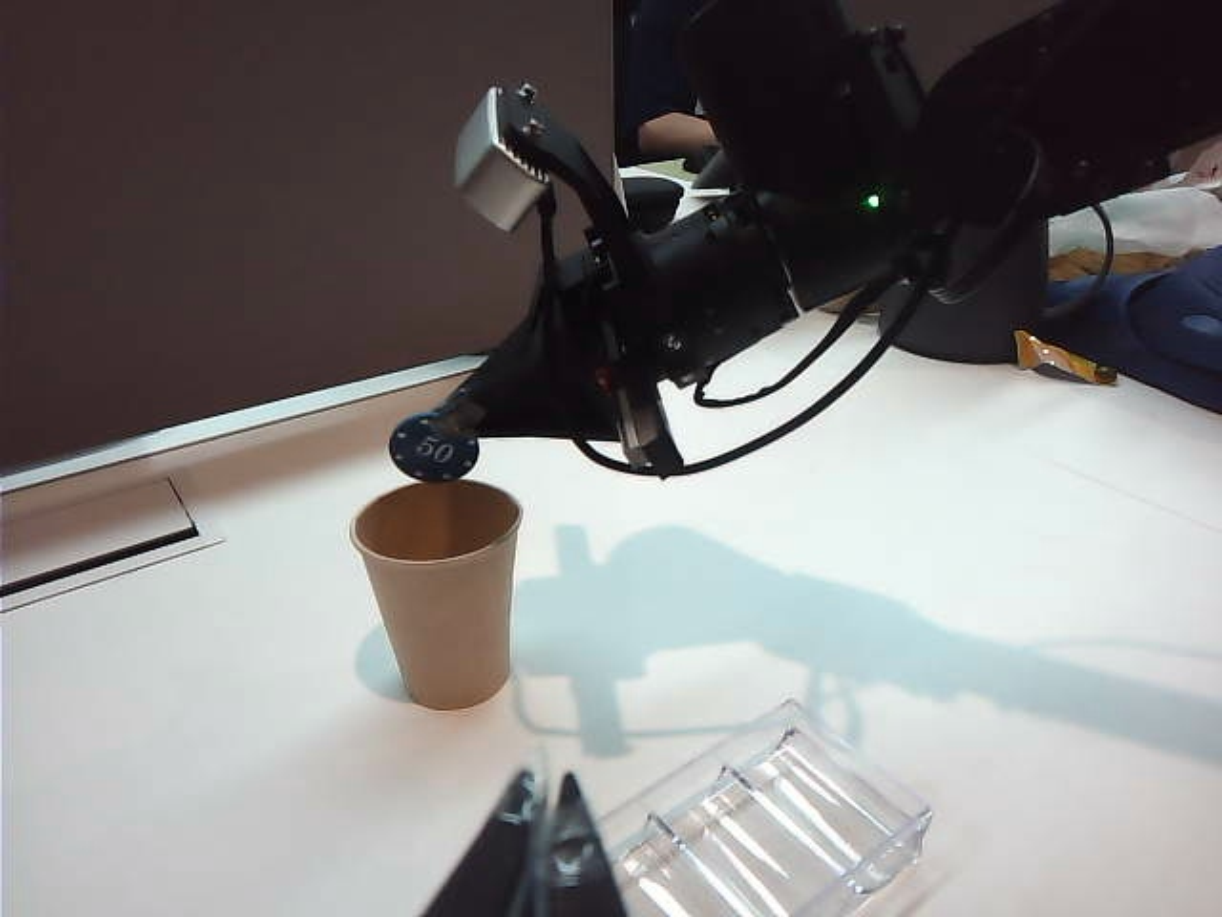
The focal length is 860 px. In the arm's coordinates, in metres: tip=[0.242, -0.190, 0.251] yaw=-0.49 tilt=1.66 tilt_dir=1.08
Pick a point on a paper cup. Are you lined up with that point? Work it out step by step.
Paper cup: at (442, 591)
Where the gripper would land if lowered vertically: below the picture
Offset right in the picture ≈ -0.082 m
Offset up in the picture ≈ 0.247 m
Picture right, in the arm's axes = (cos(yaw), sin(yaw)) = (cos(-0.49), sin(-0.49)) = (0.882, -0.471)
Picture up, in the arm's axes = (-sin(yaw), cos(yaw)) = (0.471, 0.882)
Move = offset right × picture right + offset up × picture up = -0.082 × (0.882, -0.471) + 0.247 × (0.471, 0.882) = (0.044, 0.256) m
Target = tip + move = (0.242, -0.190) + (0.044, 0.256) = (0.286, 0.066) m
Length of the move = √(0.044² + 0.256²) = 0.260 m
Lined up (within 0.02 m)? 0.260 ≥ 0.02, so no
